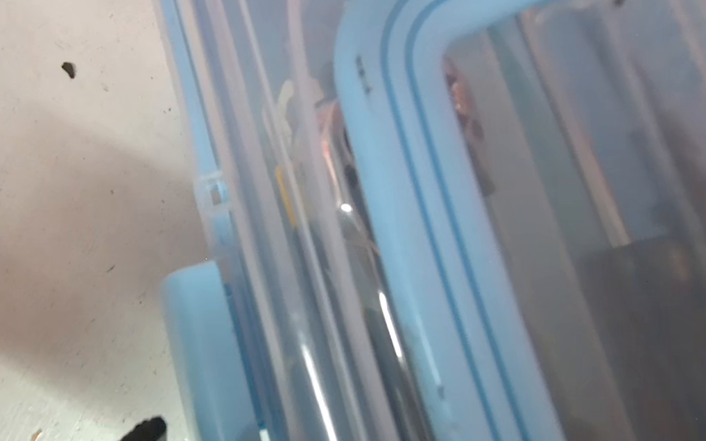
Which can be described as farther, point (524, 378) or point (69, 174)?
point (69, 174)

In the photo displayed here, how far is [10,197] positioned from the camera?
0.584 ft

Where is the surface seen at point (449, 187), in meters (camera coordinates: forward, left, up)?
(0.084, -0.015, 0.005)

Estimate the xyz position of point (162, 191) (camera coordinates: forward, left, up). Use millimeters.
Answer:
(192, 84, 12)

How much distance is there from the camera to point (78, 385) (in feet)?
0.570

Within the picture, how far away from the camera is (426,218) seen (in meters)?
0.083

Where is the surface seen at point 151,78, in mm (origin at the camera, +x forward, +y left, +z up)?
(198, 92, 61)

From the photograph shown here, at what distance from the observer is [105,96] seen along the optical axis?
0.193 metres

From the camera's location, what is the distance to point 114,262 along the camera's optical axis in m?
0.183

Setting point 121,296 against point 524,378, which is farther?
point 121,296

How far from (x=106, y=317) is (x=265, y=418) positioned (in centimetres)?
11.4

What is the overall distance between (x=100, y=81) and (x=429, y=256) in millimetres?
181

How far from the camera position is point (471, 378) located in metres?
0.080

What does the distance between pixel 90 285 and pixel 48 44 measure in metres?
0.108

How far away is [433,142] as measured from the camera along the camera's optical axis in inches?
3.33

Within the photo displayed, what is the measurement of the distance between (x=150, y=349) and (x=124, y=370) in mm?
14

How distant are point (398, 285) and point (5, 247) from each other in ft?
0.600

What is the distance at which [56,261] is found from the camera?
0.179 meters

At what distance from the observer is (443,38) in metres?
0.088
